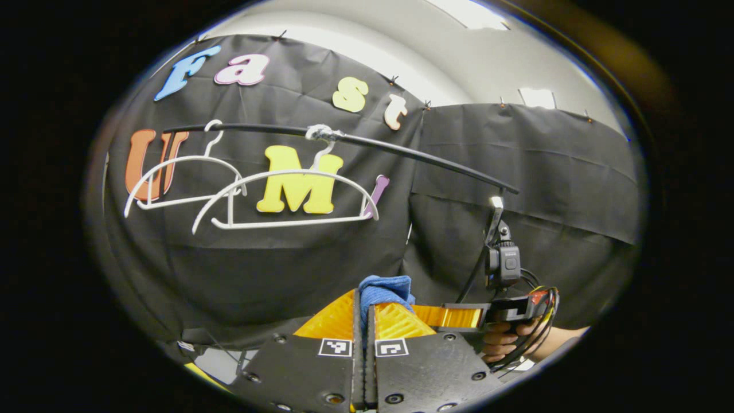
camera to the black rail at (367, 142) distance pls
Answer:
11.0 inches
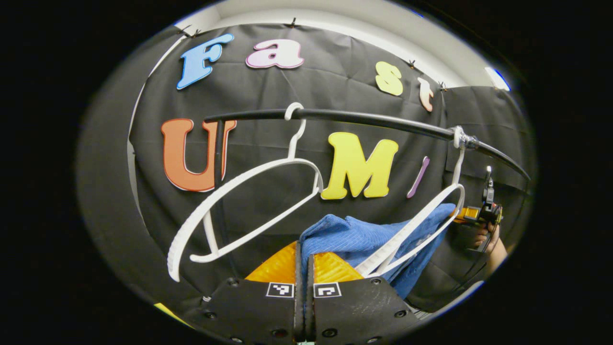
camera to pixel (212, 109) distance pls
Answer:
15.2 inches
